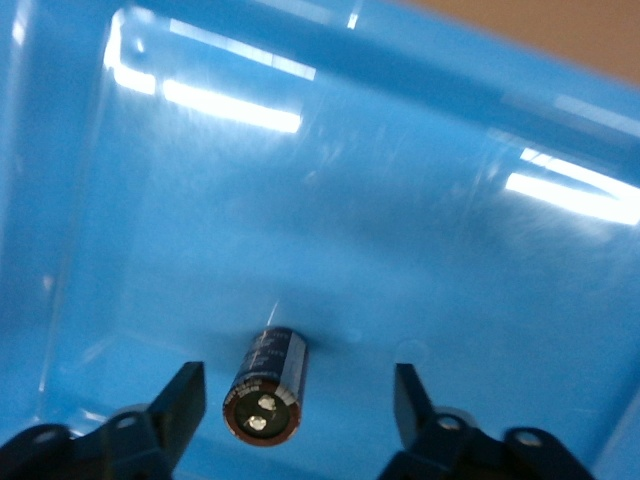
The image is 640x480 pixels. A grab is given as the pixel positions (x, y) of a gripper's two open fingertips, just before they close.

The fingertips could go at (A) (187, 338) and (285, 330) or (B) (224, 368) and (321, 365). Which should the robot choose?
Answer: B

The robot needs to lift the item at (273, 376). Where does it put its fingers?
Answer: [[215, 359], [328, 387]]

